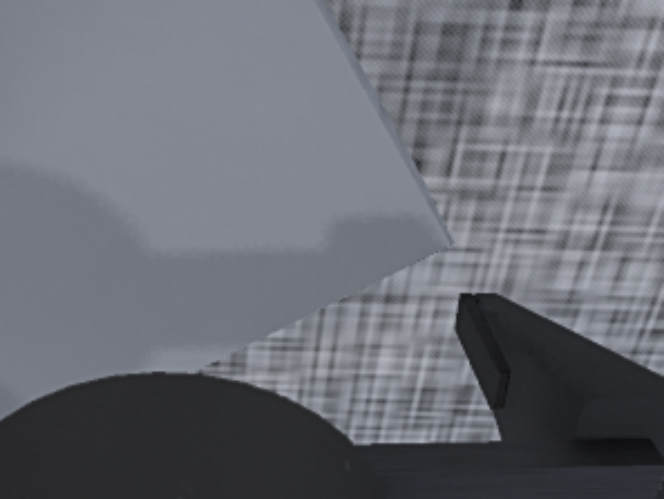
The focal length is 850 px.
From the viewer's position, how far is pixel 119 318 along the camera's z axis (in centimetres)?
16.5

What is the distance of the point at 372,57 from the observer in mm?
176

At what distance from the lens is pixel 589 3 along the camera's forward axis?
0.581ft

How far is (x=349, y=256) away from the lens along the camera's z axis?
0.165 metres

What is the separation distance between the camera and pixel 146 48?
137 mm

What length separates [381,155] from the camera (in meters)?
0.154

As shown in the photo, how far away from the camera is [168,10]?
5.28 inches

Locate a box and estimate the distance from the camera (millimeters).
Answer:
(19, 119), 140 millimeters

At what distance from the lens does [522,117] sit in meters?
0.189
